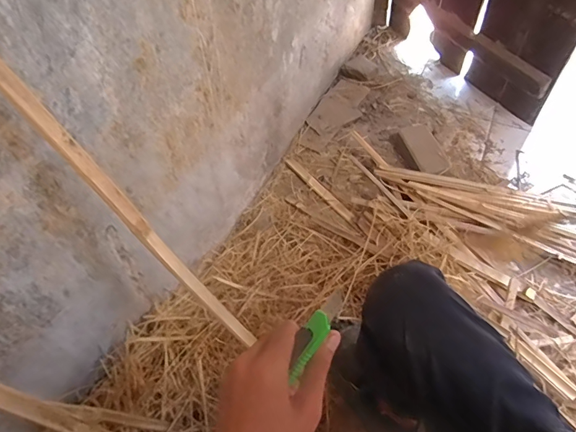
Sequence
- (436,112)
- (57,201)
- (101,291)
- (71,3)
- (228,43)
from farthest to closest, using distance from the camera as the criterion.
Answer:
(436,112)
(228,43)
(101,291)
(57,201)
(71,3)

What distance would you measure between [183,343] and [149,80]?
51.1 centimetres

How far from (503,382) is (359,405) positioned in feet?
1.54

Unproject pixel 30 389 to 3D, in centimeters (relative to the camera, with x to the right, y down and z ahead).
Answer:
(-39.8, 26.8, 71.0)

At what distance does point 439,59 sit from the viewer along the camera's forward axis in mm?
1570

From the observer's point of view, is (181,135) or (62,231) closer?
(62,231)

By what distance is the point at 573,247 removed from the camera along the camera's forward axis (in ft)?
3.55

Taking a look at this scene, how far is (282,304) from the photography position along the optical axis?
100.4 centimetres

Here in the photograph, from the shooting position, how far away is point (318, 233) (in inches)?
44.69

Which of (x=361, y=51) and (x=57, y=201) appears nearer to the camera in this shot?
(x=57, y=201)

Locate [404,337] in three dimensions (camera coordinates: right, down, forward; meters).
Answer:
(0.129, 0.133, 0.464)

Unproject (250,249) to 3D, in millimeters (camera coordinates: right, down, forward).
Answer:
(-94, 85, 1124)

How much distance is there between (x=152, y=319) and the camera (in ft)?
2.96

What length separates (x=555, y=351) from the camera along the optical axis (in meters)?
0.93

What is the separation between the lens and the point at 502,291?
3.312 ft

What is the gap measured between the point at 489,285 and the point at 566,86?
114.1 cm

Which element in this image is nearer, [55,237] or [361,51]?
[55,237]

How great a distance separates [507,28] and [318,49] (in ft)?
2.08

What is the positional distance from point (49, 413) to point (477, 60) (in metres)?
1.52

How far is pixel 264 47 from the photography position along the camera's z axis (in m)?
1.01

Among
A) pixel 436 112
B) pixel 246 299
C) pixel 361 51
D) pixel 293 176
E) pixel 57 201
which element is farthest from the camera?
pixel 361 51

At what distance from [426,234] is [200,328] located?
0.58 m

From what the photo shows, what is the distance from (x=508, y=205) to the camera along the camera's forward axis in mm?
1157
